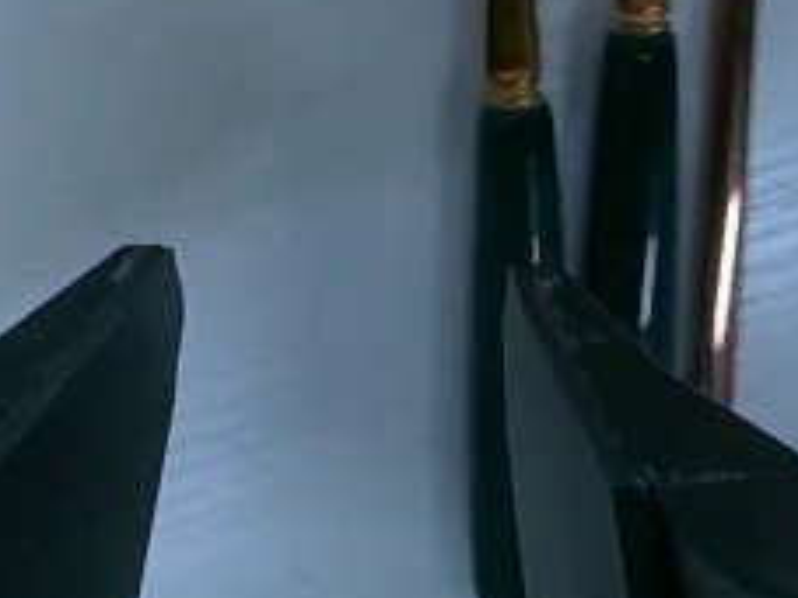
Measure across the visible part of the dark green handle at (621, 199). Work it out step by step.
Actual size ~ 1.3 cm
Endpoints: (589, 199), (677, 199)
Apparent size = 677 - 589 = 88 px
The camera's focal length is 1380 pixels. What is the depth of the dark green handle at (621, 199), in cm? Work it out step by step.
Distance from the camera = focal length * actual size / apparent size = 1380 * 1.3 / 88 = 20.4 cm
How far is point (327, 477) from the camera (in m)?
0.20
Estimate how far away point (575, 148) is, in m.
0.20
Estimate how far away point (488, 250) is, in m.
0.20
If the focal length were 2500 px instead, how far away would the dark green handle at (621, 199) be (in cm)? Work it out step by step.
Distance from the camera = focal length * actual size / apparent size = 2500 * 1.3 / 88 = 36.9 cm
